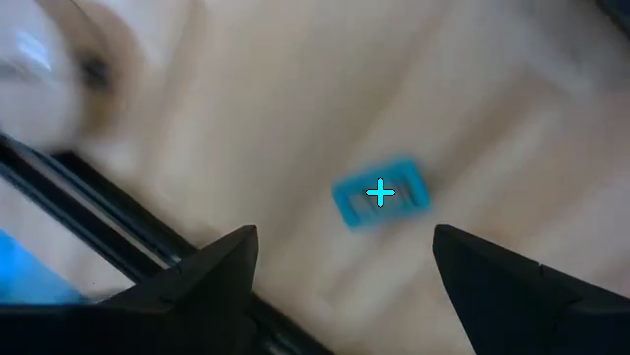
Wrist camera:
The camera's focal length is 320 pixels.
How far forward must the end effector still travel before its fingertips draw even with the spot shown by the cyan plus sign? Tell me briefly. About 4.6 inches along the axis.
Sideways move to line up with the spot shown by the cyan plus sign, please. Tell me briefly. Best guess: 1.4 inches to the right.
